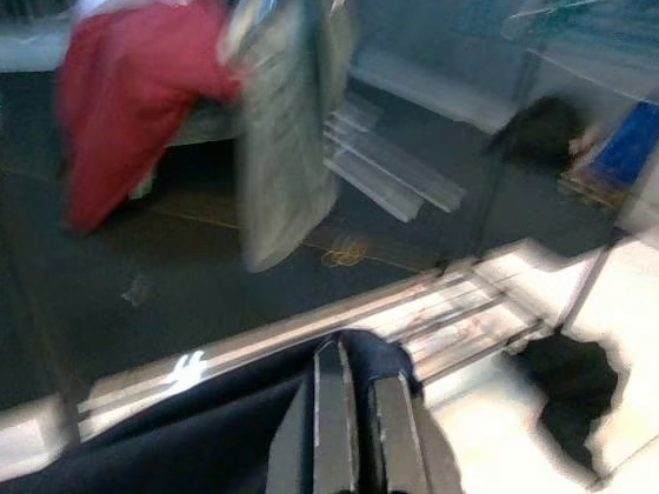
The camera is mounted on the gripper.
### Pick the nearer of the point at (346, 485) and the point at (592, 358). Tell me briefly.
the point at (346, 485)

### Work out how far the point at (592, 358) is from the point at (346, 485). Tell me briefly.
Approximately 107.7 cm.

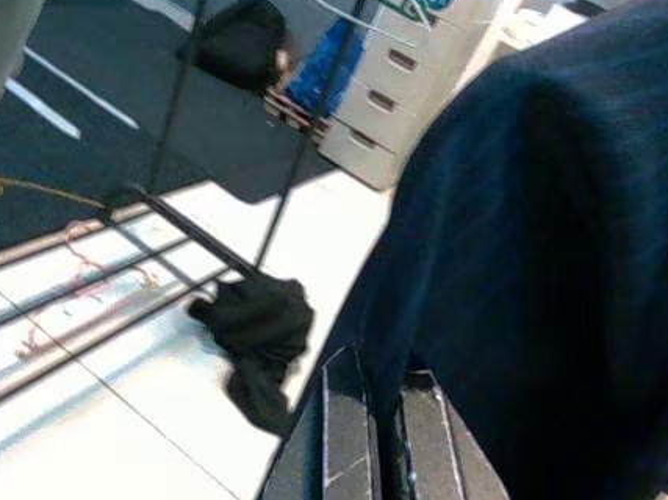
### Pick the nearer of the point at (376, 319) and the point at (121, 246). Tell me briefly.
the point at (376, 319)

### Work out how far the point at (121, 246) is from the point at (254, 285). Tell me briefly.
Approximately 30.7 cm.

